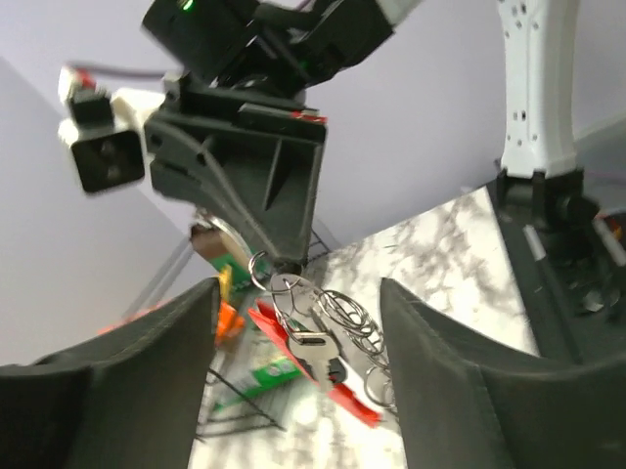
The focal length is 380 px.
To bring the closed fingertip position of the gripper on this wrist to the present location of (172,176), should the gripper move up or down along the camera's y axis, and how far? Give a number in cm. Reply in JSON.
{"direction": "up", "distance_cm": 5.5}

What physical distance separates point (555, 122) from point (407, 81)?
0.345 m

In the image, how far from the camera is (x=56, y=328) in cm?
69.4

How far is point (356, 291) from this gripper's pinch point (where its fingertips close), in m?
0.592

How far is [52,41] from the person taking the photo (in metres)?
0.752

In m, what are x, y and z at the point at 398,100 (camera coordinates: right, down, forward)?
(0.154, -0.259, 0.711)

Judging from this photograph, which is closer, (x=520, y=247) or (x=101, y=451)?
(x=101, y=451)

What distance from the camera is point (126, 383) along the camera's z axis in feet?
0.248

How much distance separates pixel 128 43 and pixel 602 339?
0.888 metres

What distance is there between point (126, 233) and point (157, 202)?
0.406 ft

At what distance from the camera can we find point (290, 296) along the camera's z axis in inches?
6.68

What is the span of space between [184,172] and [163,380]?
15.0 cm

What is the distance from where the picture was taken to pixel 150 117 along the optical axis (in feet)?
0.679

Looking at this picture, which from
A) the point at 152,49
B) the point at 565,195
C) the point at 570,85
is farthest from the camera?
the point at 152,49

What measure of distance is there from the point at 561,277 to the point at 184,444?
51.1cm

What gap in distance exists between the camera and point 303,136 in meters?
0.213

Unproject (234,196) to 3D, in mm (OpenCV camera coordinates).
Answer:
(-40, -21, 190)

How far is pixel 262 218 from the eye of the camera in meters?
0.180

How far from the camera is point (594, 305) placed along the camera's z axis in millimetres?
430

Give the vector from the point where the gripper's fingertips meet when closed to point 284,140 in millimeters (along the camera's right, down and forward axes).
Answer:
(-11, -73, 62)

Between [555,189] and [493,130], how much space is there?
1.135ft

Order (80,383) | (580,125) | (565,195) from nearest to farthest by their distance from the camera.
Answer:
(80,383), (565,195), (580,125)

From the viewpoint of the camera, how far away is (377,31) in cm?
28.9

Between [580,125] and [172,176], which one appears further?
[580,125]

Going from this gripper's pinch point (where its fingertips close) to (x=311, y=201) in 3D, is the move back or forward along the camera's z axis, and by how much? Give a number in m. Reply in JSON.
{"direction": "forward", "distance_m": 0.042}

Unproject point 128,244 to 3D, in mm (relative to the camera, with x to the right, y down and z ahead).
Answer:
(-431, 13, 878)

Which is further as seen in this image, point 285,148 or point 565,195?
point 565,195
